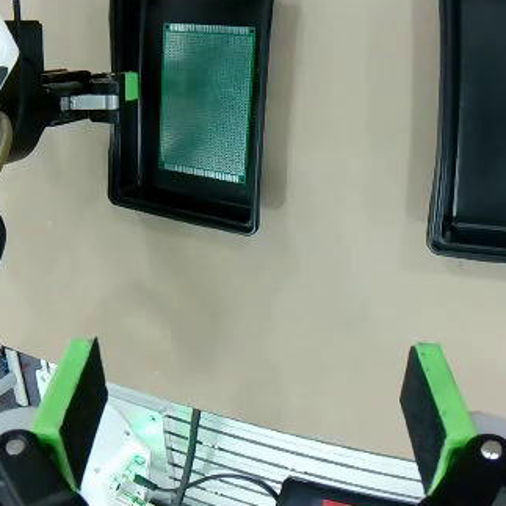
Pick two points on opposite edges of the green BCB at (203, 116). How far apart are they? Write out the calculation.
Physical size ≈ 12.1 cm
Endpoints: (200, 176), (210, 25)
Apparent size = √((210 - 200)² + (176 - 25)²) = 151 px
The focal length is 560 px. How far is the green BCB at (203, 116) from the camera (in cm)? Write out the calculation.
Distance from the camera = focal length × physical size / apparent size = 560 × 12.1 / 151 = 44.9 cm
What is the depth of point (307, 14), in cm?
38.2
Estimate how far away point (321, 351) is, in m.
0.442
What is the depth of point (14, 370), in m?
2.005
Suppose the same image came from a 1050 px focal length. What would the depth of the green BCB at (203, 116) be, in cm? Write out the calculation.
Distance from the camera = focal length × physical size / apparent size = 1050 × 12.1 / 151 = 84.1 cm
